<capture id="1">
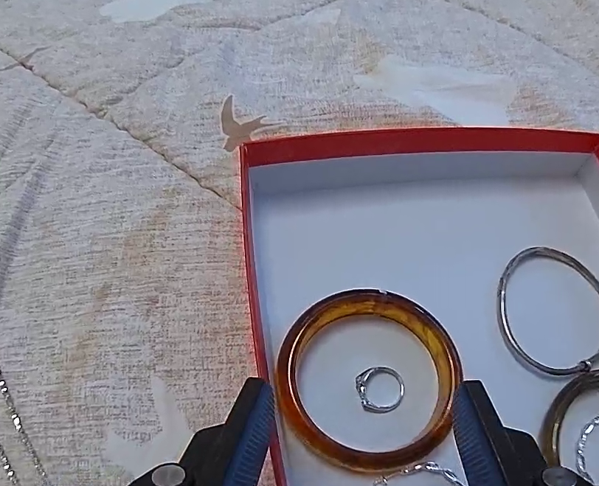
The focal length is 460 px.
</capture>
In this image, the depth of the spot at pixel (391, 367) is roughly 182 mm.
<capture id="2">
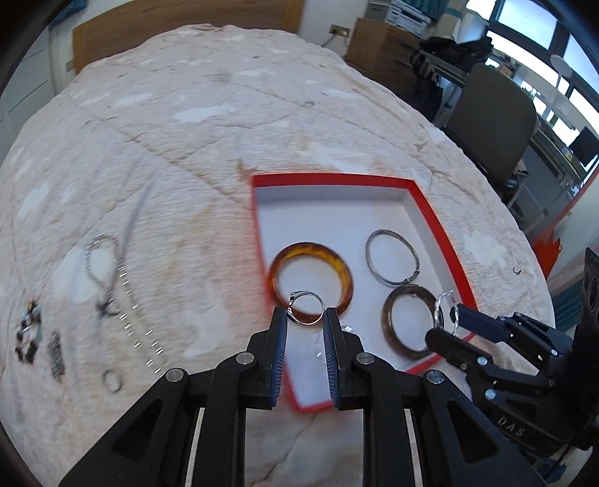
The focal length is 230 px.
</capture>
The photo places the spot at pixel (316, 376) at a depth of 167 mm.
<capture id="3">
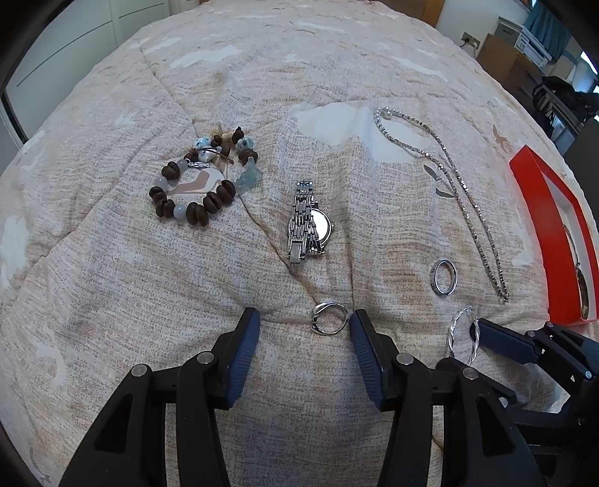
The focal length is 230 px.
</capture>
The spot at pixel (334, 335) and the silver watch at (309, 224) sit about 54 mm from each other.
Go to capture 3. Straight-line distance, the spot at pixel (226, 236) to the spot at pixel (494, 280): 165 mm.
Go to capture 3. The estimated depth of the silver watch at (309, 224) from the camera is 113 mm.
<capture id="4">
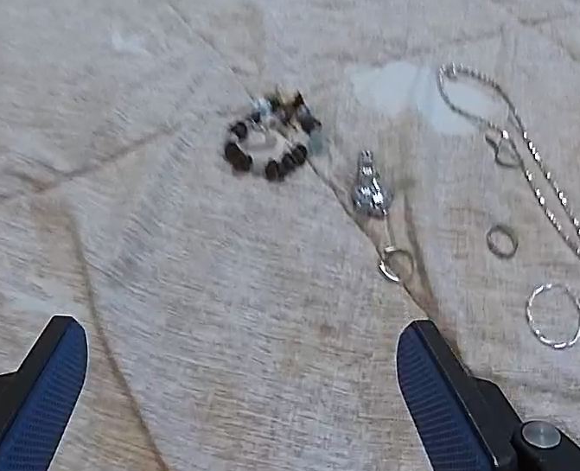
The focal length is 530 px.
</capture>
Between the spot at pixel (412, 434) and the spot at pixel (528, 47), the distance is 336 mm.
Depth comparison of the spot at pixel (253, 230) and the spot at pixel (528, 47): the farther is the spot at pixel (528, 47).
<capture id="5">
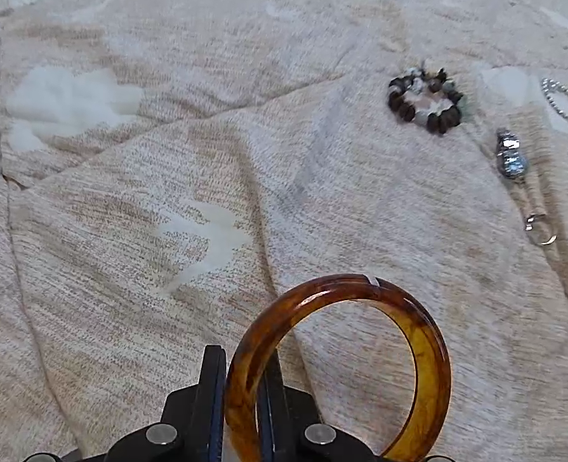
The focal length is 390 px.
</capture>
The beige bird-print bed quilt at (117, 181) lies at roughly 184 mm from the camera.
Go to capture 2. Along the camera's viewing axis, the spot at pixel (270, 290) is 186 mm out.
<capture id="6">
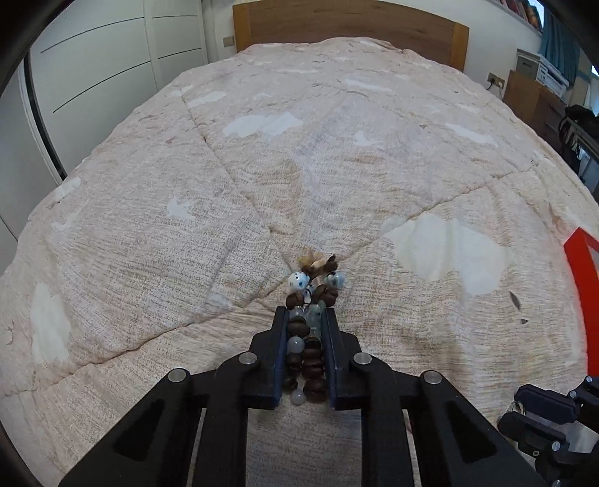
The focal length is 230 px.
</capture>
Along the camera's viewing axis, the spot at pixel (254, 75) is 487 mm out.
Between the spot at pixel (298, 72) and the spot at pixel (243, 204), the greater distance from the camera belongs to the spot at pixel (298, 72).
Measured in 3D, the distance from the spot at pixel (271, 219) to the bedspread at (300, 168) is 61 mm.
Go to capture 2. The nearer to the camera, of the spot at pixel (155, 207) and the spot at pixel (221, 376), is the spot at pixel (221, 376).
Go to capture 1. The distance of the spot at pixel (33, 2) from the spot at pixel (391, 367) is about 499 mm.
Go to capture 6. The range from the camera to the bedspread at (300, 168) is 188 mm.
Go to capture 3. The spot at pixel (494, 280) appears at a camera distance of 113 mm.
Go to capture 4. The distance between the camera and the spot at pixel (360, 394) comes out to 253 mm.
